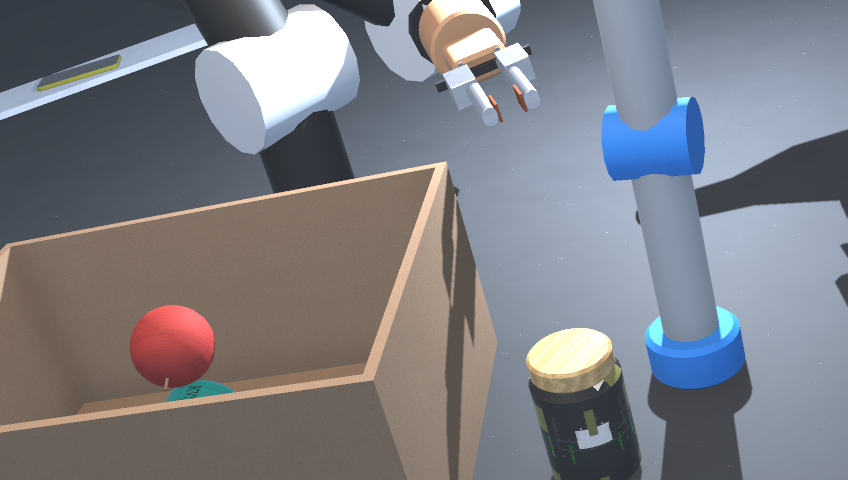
### In this photo, does pixel [376, 339] lie less than 2 meters from the point the shot was taken from?
Yes

### I'd like the distance from the camera to the jar at pixel [583, 406]. I need it in meters. Round it.
0.75

### please estimate depth for pixel [680, 237]
I need it in meters. Round it.
0.82

### Seen from the camera, which is farther off, pixel [397, 116] or pixel [469, 353]?
pixel [397, 116]

### what is distance of pixel [617, 293] to the camera
I need it in meters. Round it.
1.01

### Say the depth of pixel [273, 238]. I need it in meters. Round it.
0.97

